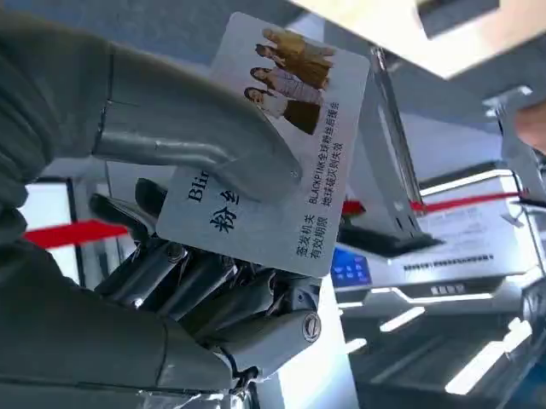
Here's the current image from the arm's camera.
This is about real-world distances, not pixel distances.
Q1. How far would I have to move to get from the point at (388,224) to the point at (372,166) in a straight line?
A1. 0.7 feet

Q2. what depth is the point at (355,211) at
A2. 4.4 feet

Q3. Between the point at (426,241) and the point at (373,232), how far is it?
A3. 0.6 feet

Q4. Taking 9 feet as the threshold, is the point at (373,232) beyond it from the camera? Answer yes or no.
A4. no

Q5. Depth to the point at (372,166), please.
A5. 4.2 feet

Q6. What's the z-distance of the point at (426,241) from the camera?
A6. 4.0 feet

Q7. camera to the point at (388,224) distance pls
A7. 4.1 feet

